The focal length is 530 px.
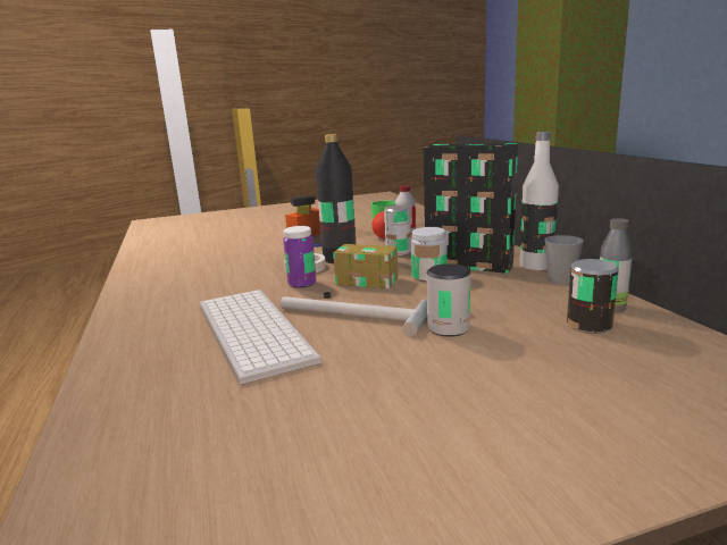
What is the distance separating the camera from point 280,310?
106.8 centimetres

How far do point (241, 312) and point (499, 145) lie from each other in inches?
25.03

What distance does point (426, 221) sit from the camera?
1252 mm

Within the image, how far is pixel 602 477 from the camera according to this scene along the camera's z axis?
0.571 m

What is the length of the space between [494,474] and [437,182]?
29.73 inches

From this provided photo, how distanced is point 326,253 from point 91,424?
2.383 ft

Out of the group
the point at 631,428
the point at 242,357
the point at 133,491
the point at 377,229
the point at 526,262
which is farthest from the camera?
the point at 377,229

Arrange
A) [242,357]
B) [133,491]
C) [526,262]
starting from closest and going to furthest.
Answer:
1. [133,491]
2. [242,357]
3. [526,262]

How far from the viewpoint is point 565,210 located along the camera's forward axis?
1687mm

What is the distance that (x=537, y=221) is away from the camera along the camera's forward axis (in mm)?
1180

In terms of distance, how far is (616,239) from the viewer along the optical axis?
0.936 m

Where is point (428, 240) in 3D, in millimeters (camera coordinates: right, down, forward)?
(140, -69, 1144)

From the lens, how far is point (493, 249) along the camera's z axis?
1.200m

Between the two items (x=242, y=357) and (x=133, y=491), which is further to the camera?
(x=242, y=357)

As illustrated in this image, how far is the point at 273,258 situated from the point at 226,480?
2.843ft

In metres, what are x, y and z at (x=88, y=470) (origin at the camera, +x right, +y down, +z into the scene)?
(-0.324, 0.233, 0.629)

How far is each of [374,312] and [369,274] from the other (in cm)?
18.3

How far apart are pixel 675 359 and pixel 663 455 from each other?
251 mm

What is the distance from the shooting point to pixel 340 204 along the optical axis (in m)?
1.294

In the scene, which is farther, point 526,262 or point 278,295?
point 526,262

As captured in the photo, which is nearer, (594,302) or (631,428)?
(631,428)

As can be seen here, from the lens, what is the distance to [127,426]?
711 mm

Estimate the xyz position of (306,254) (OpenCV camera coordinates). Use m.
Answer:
(-0.125, -0.038, 1.161)
